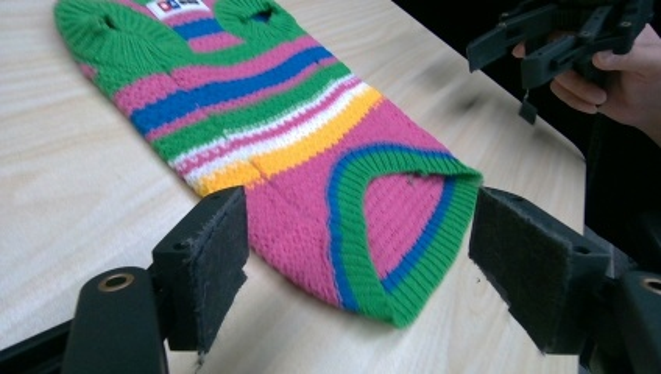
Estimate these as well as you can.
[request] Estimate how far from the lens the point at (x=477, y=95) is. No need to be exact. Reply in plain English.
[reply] The point at (x=477, y=95) appears at a camera distance of 358 mm.
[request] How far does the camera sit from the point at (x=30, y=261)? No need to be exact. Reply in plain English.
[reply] The point at (x=30, y=261) appears at a camera distance of 117 mm.
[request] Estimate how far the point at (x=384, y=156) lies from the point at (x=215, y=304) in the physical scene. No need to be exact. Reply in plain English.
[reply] The point at (x=215, y=304) and the point at (x=384, y=156) sit about 161 mm from each other.
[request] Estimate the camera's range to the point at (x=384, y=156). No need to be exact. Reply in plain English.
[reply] The point at (x=384, y=156) sits 220 mm from the camera.
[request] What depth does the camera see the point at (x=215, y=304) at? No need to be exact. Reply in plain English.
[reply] By my estimate, the point at (x=215, y=304) is 78 mm from the camera.
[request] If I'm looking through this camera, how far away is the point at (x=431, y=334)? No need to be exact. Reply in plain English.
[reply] The z-distance from the camera to the point at (x=431, y=334) is 166 mm.
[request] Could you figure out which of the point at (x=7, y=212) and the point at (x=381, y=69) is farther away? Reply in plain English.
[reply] For the point at (x=7, y=212) versus the point at (x=381, y=69), the deeper object is the point at (x=381, y=69).
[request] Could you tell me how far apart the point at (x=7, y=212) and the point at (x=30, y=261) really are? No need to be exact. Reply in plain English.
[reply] The straight-line distance between the point at (x=7, y=212) and the point at (x=30, y=261) is 22 mm.
